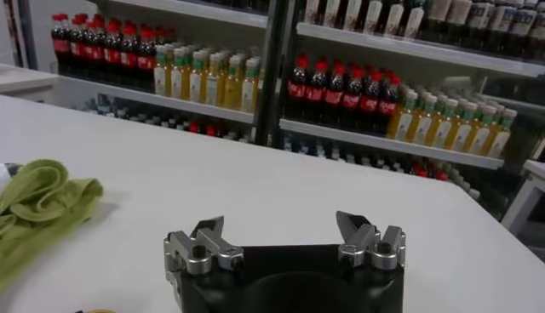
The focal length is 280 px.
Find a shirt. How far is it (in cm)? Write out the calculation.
Pixel: (33, 204)
Opposite edges: (6, 186), (54, 242)
Apparent span = √((54 - 6)² + (242 - 186)²) = 74 px
Actual span ≈ 7.7 cm
Depth = focal length × actual span / apparent span = 280 × 7.7 / 74 = 29.1 cm
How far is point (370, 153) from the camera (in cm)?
132.7
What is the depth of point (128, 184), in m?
0.424
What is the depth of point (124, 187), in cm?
41.6
